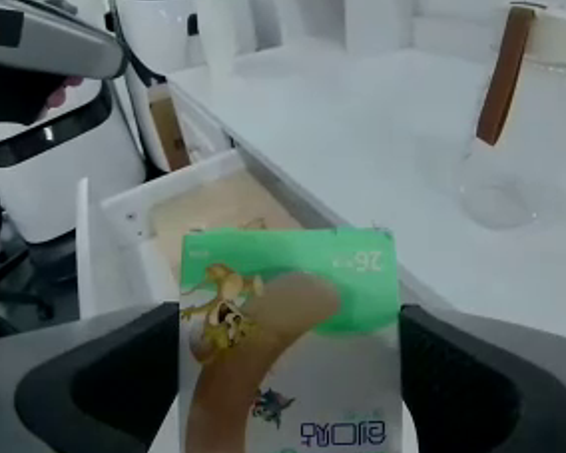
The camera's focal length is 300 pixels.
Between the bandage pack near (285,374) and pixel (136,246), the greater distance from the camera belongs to pixel (136,246).
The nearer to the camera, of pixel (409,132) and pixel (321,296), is pixel (321,296).
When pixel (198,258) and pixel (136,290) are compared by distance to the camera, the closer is pixel (198,258).
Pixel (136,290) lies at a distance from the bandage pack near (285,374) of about 335mm.
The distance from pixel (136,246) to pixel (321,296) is 397mm.
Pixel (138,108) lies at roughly 1148mm from the camera.
